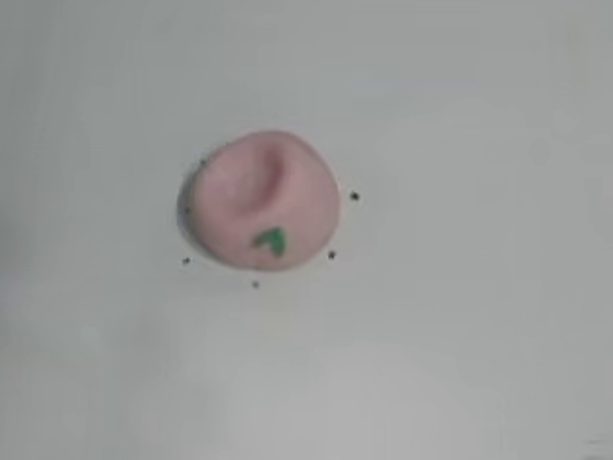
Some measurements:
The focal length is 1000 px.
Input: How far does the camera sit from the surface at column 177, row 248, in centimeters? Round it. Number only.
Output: 40
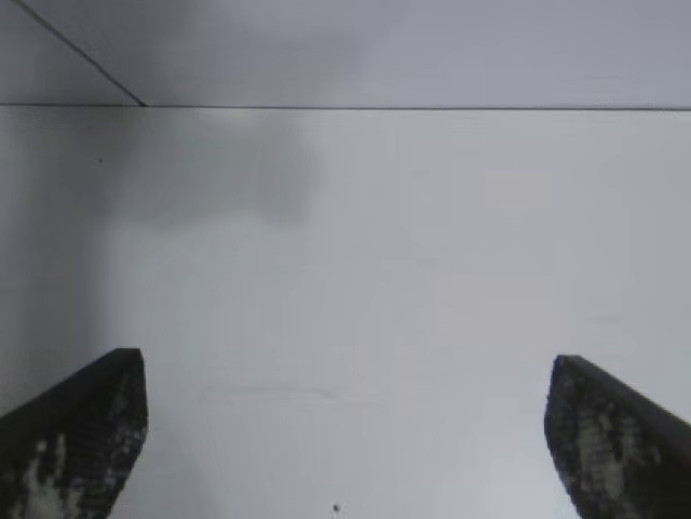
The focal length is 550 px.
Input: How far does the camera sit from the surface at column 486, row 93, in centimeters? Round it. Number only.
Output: 37
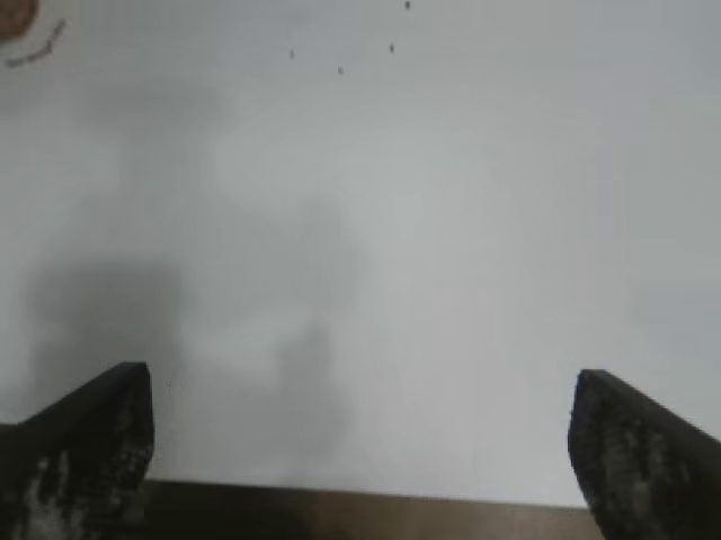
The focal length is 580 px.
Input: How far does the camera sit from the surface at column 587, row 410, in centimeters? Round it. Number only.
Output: 11
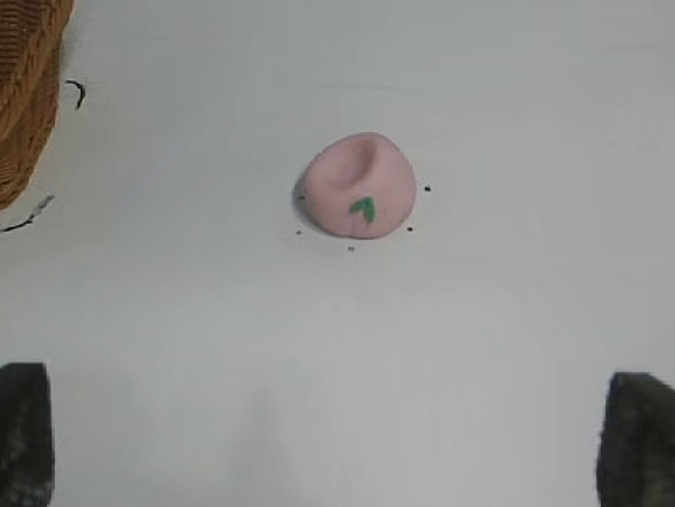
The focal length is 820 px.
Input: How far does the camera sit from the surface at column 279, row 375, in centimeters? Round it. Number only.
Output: 41
